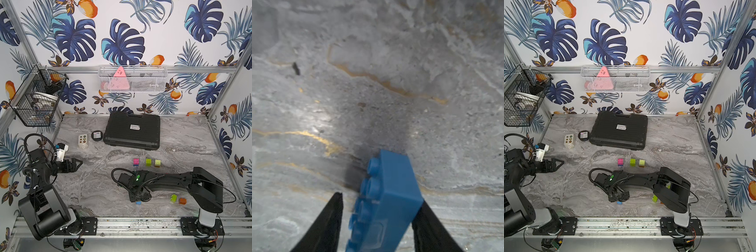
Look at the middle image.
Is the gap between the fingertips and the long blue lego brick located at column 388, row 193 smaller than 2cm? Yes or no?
no
